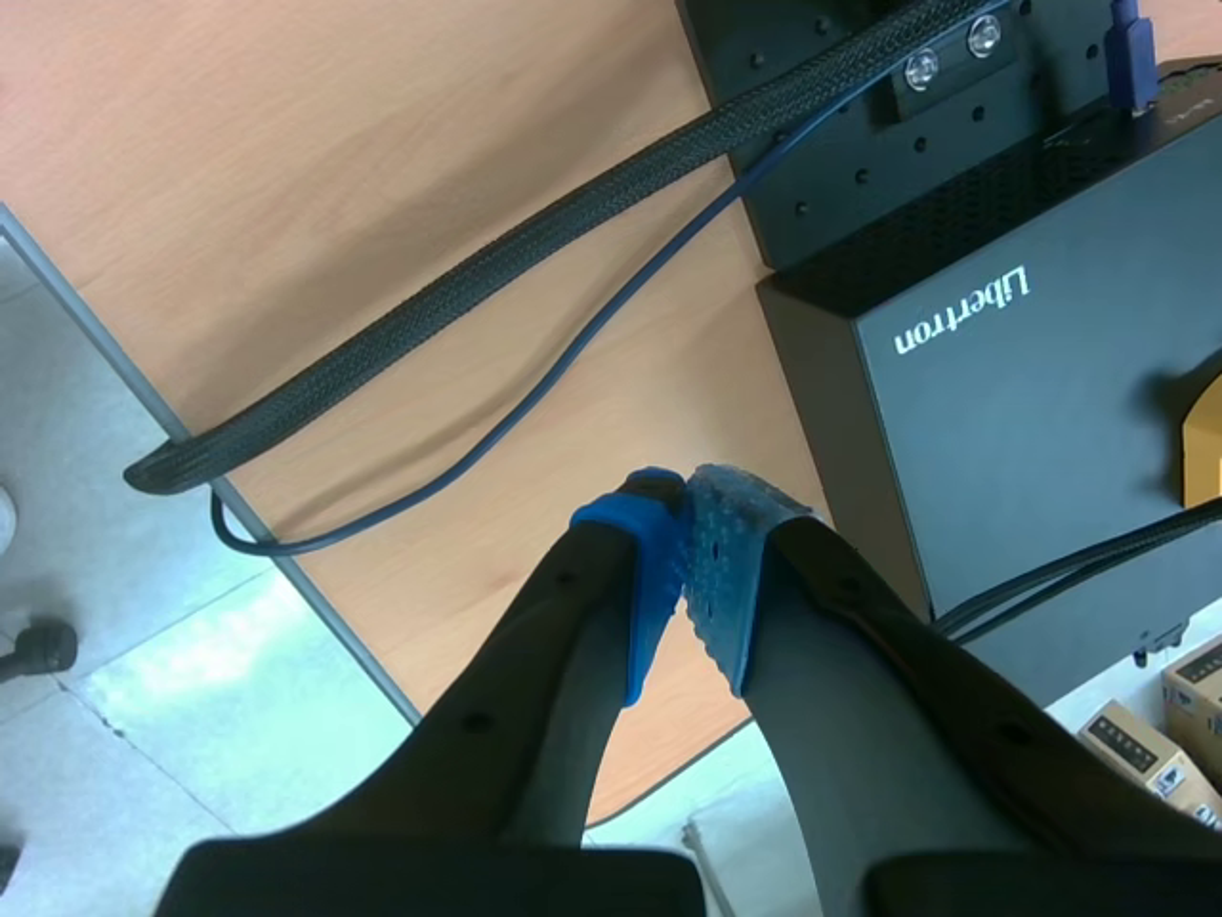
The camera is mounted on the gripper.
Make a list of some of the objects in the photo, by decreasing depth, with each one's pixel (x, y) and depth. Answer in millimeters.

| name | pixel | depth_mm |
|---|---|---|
| small cardboard box | [1125, 742] | 1867 |
| blue USB connector | [1131, 60] | 301 |

